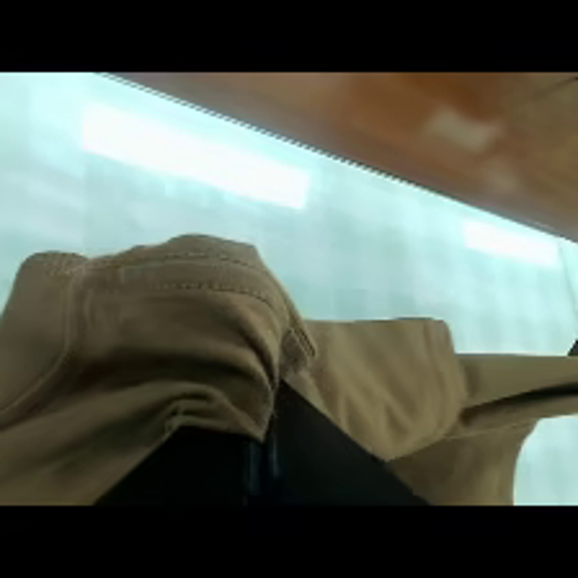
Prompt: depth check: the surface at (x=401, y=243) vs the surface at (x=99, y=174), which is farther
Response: surface at (x=401, y=243)

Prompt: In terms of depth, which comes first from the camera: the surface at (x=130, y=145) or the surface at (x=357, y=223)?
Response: surface at (x=130, y=145)

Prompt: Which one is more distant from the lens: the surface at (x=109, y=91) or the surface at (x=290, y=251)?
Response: surface at (x=290, y=251)

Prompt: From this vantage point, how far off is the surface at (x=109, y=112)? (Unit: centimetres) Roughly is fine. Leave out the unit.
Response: 44

